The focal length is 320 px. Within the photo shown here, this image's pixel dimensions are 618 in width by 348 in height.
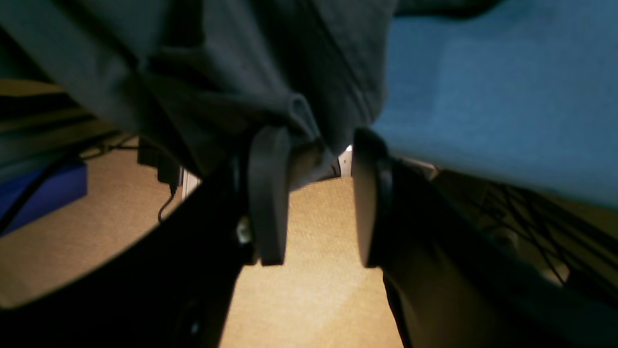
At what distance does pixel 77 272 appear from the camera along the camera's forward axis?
3.542 ft

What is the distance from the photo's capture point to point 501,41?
13.4cm

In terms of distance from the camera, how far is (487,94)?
5.56 inches

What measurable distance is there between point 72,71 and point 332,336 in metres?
1.17

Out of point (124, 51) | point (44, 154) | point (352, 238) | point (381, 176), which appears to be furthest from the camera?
point (352, 238)

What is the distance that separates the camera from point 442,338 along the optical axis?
68mm

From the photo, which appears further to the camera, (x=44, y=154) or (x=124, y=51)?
(x=44, y=154)

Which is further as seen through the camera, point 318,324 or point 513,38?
point 318,324

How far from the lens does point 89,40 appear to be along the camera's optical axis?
4.88 inches

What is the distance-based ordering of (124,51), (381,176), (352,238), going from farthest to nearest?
(352,238)
(124,51)
(381,176)

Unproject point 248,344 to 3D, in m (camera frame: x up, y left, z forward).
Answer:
(-0.597, 0.211, 1.140)

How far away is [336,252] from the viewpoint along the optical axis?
3.329 ft

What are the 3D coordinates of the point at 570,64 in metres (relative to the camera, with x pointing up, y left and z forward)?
(0.048, -0.115, 0.135)

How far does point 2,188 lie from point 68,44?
0.24 metres

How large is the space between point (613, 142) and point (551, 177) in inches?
1.22

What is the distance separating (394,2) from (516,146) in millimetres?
92

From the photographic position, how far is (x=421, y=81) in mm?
141

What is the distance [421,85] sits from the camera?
0.463 feet

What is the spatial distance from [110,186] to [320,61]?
105.9cm

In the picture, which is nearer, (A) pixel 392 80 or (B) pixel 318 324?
(A) pixel 392 80

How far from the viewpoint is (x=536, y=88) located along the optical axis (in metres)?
0.14

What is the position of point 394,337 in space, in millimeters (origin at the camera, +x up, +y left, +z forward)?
(-561, -295, 1106)

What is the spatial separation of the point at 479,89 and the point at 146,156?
911mm
